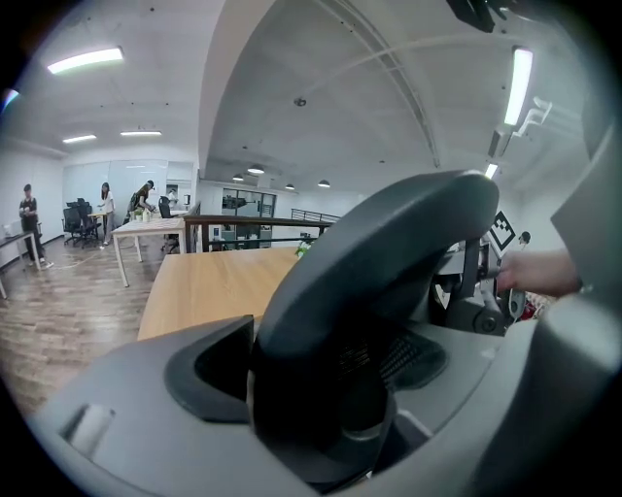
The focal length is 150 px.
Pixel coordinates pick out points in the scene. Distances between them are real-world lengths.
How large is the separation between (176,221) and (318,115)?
3.691 meters

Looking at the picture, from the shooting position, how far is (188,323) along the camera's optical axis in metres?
0.395

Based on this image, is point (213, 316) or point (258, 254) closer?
point (213, 316)

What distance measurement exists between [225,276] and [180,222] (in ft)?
6.554

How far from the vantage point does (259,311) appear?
559mm

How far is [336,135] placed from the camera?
3540mm

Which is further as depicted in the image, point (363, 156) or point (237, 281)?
point (363, 156)

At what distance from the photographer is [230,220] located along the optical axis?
4.215ft

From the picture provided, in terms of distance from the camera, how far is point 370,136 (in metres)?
3.292

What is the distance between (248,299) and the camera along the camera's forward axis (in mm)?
616

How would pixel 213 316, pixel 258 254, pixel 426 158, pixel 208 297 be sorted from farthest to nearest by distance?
pixel 426 158 → pixel 258 254 → pixel 208 297 → pixel 213 316

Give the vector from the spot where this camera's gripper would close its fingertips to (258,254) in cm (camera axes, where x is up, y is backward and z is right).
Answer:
(-1.7, -105.4, -44.1)

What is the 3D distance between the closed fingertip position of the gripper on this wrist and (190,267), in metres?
0.995

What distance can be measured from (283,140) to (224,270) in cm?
478.0

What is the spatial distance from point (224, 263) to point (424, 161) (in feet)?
19.667

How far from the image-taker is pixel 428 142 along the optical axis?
8.604 ft

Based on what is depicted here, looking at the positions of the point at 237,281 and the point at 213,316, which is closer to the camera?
the point at 213,316

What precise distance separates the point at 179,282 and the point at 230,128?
474.8 cm

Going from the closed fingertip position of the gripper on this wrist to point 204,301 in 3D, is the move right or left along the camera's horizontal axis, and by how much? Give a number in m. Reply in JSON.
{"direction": "left", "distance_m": 0.464}

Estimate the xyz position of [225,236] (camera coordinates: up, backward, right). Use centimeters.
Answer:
(61.3, -826.4, -519.6)

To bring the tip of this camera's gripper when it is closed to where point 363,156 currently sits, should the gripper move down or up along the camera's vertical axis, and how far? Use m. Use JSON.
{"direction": "up", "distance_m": 3.211}

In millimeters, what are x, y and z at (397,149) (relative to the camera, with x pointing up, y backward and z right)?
(2959, -3630, 2641)

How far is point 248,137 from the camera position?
12.497 feet

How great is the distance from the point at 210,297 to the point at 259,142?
17.410 ft

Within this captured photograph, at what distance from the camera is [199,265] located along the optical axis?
808mm

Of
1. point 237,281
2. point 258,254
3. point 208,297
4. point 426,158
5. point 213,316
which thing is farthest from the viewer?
point 426,158

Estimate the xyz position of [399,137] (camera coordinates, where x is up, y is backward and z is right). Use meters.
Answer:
(2.875, -2.973, 2.345)
